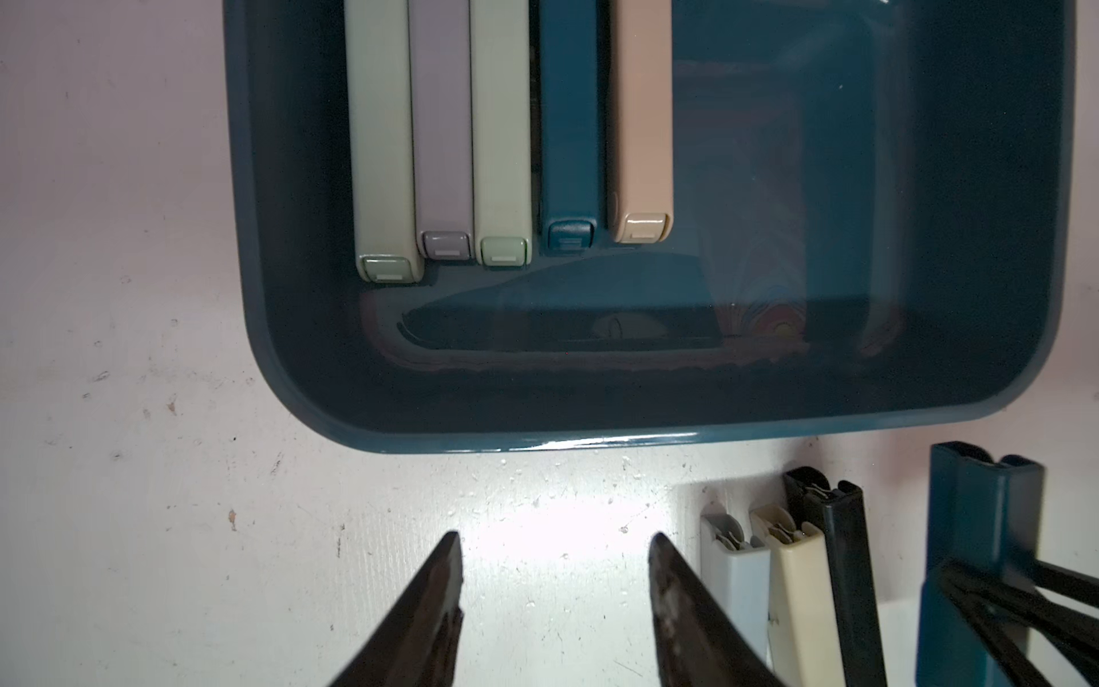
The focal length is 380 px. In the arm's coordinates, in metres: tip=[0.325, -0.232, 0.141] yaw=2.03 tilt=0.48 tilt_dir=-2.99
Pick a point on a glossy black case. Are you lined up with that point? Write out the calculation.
Glossy black case: pixel (845, 565)
Spot straight below the gripper: (515, 431)
Gap right in the picture ≈ 0.181 m
Gap up in the picture ≈ -0.070 m
Picture right, in the arm's axes = (cos(yaw), sin(yaw)) = (cos(2.03), sin(2.03)) = (-0.443, 0.896)
Picture up, in the arm's axes = (-sin(yaw), cos(yaw)) = (-0.896, -0.443)
Move = gap right × picture right + gap up × picture up = 0.181 × (-0.443, 0.896) + (-0.070) × (-0.896, -0.443) = (-0.017, 0.193) m
New position = tip + move = (0.325, -0.232) + (-0.017, 0.193) = (0.308, -0.039) m
Distance to move = √((-0.017)² + 0.193²) = 0.194 m
Lined up (within 0.02 m)? 0.194 ≥ 0.02, so no
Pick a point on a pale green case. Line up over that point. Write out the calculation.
Pale green case: pixel (384, 149)
Spot straight below the gripper: (515, 431)
Gap right in the picture ≈ -0.062 m
Gap up in the picture ≈ 0.132 m
Picture right, in the arm's axes = (cos(yaw), sin(yaw)) = (cos(2.03), sin(2.03)) = (-0.443, 0.896)
Picture up, in the arm's axes = (-sin(yaw), cos(yaw)) = (-0.896, -0.443)
Move = gap right × picture right + gap up × picture up = -0.062 × (-0.443, 0.896) + 0.132 × (-0.896, -0.443) = (-0.091, -0.114) m
New position = tip + move = (0.325, -0.232) + (-0.091, -0.114) = (0.234, -0.346) m
Distance to move = √((-0.091)² + (-0.114)²) = 0.146 m
Lined up before moving (within 0.02 m)? 0.146 ≥ 0.02, so no
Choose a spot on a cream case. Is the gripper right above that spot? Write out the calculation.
Cream case: pixel (797, 583)
Spot straight below the gripper: (515, 431)
Gap right in the picture ≈ 0.151 m
Gap up in the picture ≈ -0.076 m
Picture right, in the arm's axes = (cos(yaw), sin(yaw)) = (cos(2.03), sin(2.03)) = (-0.443, 0.896)
Picture up, in the arm's axes = (-sin(yaw), cos(yaw)) = (-0.896, -0.443)
Move = gap right × picture right + gap up × picture up = 0.151 × (-0.443, 0.896) + (-0.076) × (-0.896, -0.443) = (0.001, 0.169) m
New position = tip + move = (0.325, -0.232) + (0.001, 0.169) = (0.326, -0.063) m
Distance to move = √(0.001² + 0.169²) = 0.169 m
Lined up (within 0.02 m)? 0.169 ≥ 0.02, so no
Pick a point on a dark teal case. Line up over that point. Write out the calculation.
Dark teal case: pixel (975, 536)
Spot straight below the gripper: (515, 431)
Gap right in the picture ≈ 0.218 m
Gap up in the picture ≈ -0.041 m
Picture right, in the arm's axes = (cos(yaw), sin(yaw)) = (cos(2.03), sin(2.03)) = (-0.443, 0.896)
Picture up, in the arm's axes = (-sin(yaw), cos(yaw)) = (-0.896, -0.443)
Move = gap right × picture right + gap up × picture up = 0.218 × (-0.443, 0.896) + (-0.041) × (-0.896, -0.443) = (-0.060, 0.213) m
New position = tip + move = (0.325, -0.232) + (-0.060, 0.213) = (0.265, -0.019) m
Distance to move = √((-0.060)² + 0.213²) = 0.221 m
Lined up before moving (within 0.02 m)? 0.221 ≥ 0.02, so no
